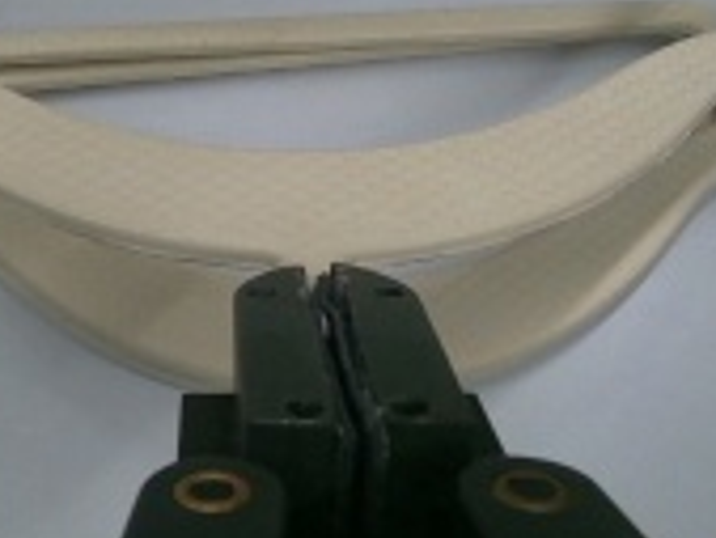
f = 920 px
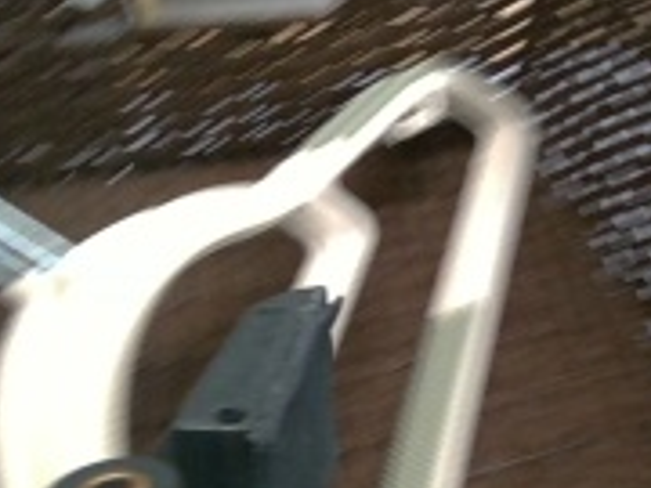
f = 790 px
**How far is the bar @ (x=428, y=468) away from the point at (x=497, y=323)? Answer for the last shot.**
approximately 7.1 cm

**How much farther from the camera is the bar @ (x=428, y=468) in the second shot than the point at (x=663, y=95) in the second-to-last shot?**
13.5 cm

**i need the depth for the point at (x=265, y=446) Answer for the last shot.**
approximately 7.1 cm

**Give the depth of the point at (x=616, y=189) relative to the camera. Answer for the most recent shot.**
approximately 31.1 cm

